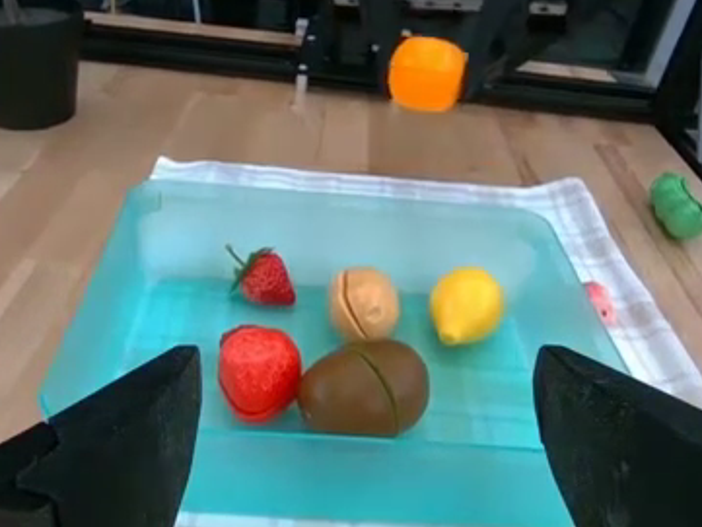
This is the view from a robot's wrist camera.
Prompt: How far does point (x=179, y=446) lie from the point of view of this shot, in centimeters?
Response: 9.6 cm

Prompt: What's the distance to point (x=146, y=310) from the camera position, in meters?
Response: 0.379 m

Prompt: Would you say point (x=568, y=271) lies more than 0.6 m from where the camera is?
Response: no

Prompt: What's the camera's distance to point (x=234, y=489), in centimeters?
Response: 26.7 cm

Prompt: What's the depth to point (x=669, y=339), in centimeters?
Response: 41.5 cm

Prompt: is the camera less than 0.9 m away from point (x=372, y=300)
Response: yes

